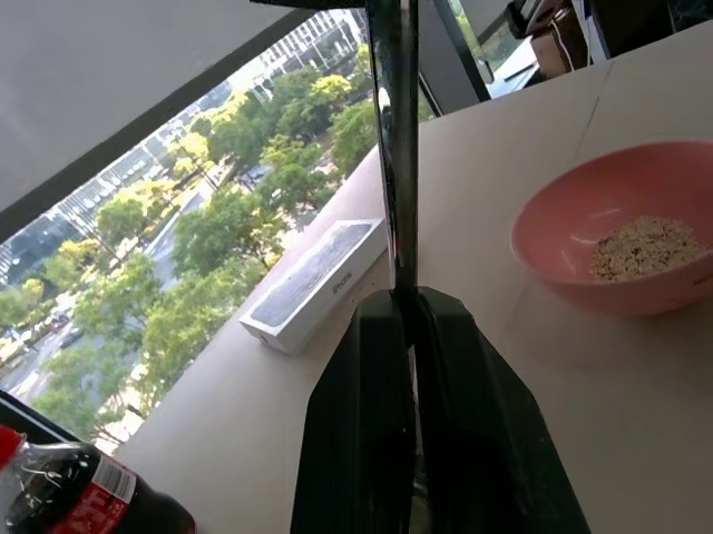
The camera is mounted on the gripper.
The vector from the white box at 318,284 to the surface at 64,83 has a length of 442 millimeters.
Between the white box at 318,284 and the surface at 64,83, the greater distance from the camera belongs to the surface at 64,83.
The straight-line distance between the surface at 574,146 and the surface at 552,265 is 190 millimeters.
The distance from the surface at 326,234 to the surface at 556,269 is 296 millimeters.
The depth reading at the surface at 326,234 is 527 millimeters.
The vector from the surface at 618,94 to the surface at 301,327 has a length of 380 millimeters.
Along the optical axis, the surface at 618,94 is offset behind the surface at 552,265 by 161 millimeters.
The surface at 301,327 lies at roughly 432 millimeters from the camera.
